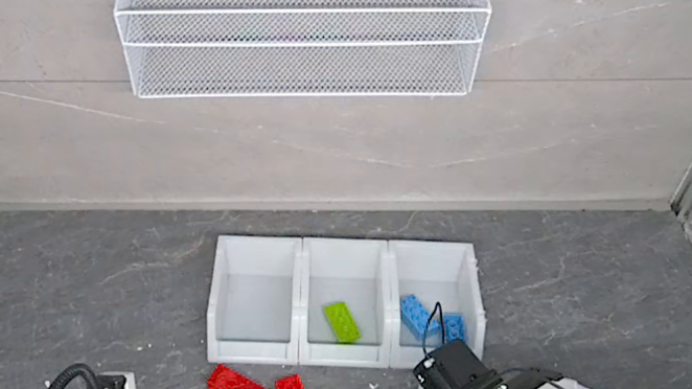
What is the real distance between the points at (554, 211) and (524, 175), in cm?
7.9
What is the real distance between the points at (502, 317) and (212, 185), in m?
0.50
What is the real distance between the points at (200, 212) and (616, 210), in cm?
68.1
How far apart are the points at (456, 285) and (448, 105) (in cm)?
26.5
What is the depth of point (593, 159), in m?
1.20
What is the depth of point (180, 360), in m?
1.05
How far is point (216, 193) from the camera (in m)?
1.26
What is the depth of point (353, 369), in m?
1.03
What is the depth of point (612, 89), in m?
1.10
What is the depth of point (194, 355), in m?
1.05
